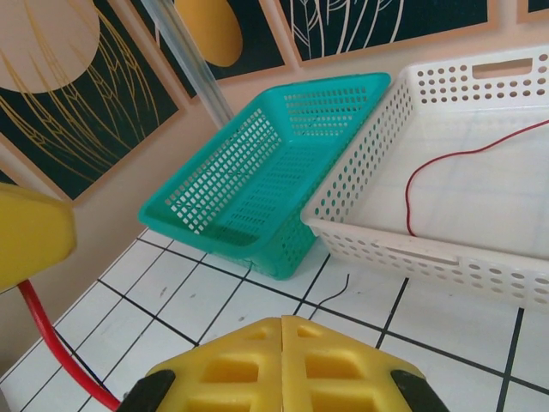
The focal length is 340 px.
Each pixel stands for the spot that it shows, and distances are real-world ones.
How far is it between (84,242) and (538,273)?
0.704 metres

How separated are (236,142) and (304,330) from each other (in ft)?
1.773

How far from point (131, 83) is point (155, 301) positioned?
462mm

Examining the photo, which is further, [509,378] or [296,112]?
[296,112]

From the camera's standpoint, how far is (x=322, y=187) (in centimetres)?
38.9

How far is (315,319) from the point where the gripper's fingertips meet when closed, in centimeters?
29.0

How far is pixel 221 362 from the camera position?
2.78 inches

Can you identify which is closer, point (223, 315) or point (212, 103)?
point (223, 315)

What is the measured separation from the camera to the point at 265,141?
2.093 ft

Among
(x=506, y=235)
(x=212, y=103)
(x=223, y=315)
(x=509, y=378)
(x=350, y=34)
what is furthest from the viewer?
(x=212, y=103)

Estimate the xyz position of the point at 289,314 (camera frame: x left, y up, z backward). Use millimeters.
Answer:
(-17, -119, -386)

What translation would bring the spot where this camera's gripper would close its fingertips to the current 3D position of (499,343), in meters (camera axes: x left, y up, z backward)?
(-0.185, -0.077, -0.185)

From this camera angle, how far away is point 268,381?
60 mm

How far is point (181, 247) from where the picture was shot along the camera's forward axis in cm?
57.1

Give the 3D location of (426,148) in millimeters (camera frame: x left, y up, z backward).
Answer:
(-219, 88, -485)

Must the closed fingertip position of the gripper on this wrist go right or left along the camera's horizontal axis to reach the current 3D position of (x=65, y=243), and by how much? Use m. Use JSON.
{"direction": "left", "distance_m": 0.059}

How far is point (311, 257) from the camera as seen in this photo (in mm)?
433

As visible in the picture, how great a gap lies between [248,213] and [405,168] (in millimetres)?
249

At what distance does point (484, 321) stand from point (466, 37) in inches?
15.50

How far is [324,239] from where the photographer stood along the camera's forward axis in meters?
0.388

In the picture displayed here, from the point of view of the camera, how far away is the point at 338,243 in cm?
37.5

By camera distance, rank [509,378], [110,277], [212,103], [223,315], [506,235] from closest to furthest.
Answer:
[509,378]
[506,235]
[223,315]
[110,277]
[212,103]

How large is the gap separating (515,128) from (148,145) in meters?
0.666

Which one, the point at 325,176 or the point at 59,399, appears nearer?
the point at 325,176

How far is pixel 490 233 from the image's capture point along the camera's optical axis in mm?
349

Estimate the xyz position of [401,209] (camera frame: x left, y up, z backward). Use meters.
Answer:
(-0.158, 0.000, -0.423)

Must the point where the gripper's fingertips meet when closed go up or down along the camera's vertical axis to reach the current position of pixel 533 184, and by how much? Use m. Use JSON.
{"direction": "up", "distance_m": 0.061}
